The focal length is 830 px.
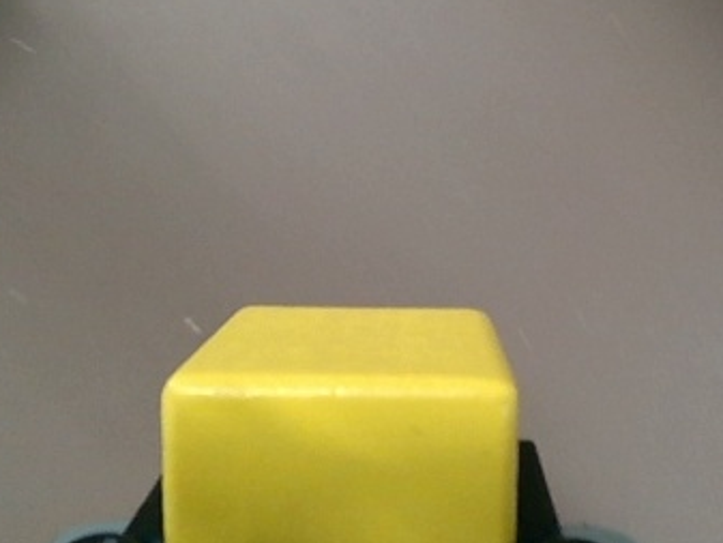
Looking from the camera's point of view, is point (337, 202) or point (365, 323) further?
point (337, 202)

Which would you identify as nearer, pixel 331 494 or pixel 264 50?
pixel 331 494

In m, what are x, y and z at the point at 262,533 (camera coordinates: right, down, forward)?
(-0.014, 0.037, 0.125)

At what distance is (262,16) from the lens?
18.58 inches

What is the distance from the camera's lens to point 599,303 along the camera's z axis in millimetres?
481

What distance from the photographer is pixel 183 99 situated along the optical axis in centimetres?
48.0

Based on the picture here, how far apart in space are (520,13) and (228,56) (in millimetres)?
171

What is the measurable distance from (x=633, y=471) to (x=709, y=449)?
0.046 meters

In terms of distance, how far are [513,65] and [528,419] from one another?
207 mm

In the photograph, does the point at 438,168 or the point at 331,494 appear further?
the point at 438,168

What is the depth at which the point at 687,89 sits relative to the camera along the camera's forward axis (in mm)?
464

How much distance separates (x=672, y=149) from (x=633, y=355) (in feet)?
0.402

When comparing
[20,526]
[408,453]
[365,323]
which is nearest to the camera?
[408,453]

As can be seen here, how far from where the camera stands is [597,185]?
0.473 meters

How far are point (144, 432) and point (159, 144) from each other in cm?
16.8

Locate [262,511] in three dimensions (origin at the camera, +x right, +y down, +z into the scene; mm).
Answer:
(-14, 34, 125)

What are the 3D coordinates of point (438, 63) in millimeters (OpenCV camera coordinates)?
(45, -121, 470)

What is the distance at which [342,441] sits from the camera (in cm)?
12.2

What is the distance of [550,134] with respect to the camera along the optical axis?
471 millimetres

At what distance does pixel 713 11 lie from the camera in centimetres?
45.8

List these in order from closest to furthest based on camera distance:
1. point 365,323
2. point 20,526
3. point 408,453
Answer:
point 408,453
point 365,323
point 20,526

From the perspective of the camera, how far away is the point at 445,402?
12.1 centimetres

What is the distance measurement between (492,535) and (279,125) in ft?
1.251
